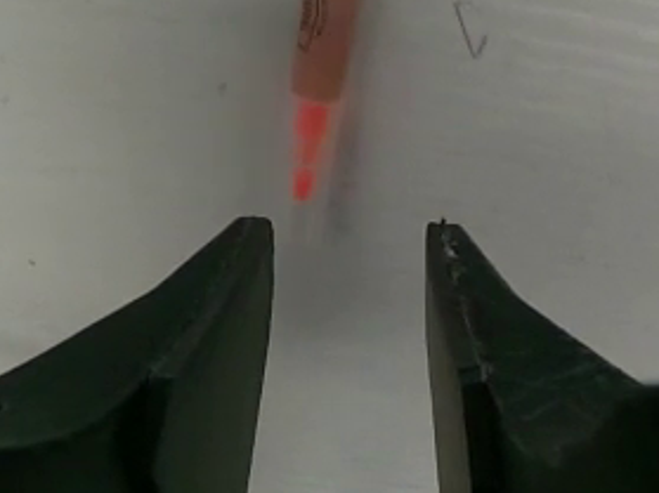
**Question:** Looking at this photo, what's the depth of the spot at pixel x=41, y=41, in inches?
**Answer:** 7.8 in

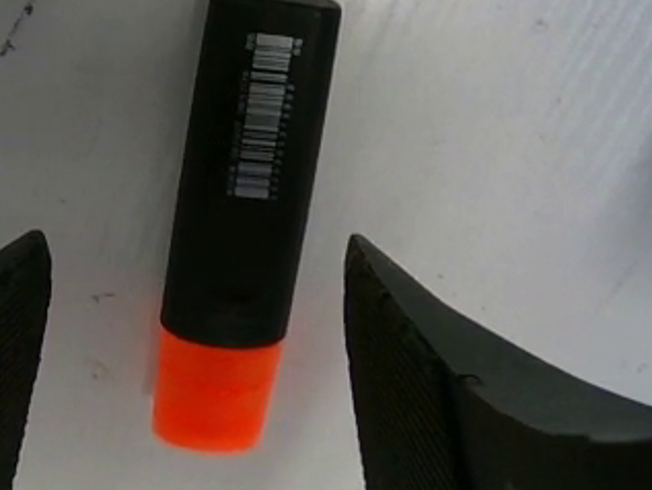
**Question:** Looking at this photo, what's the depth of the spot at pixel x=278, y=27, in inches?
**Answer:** 5.5 in

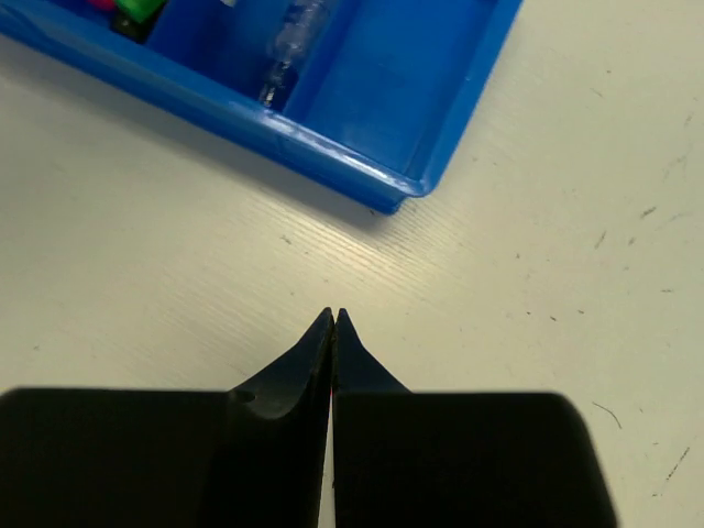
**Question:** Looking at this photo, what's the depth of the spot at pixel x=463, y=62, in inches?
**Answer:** 10.8 in

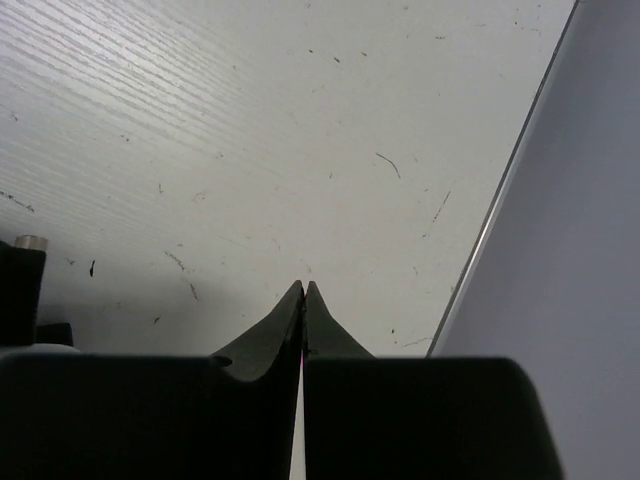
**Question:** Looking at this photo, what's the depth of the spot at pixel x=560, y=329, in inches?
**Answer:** 13.0 in

